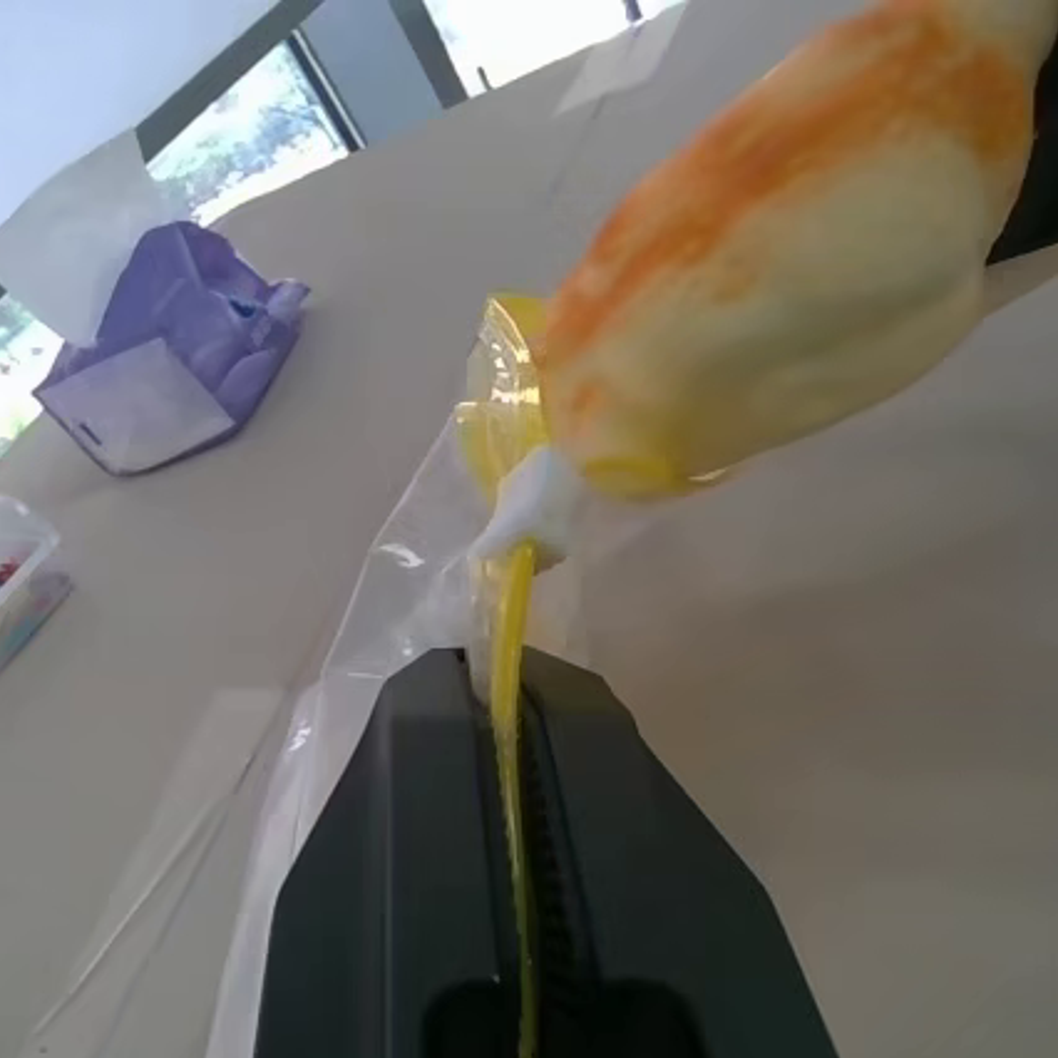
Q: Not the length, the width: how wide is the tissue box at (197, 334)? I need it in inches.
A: The tissue box at (197, 334): about 3.2 in.
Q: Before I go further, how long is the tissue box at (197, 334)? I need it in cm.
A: It comes to about 12.4 cm.
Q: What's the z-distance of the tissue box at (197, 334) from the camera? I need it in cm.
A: I'd estimate 44.0 cm.
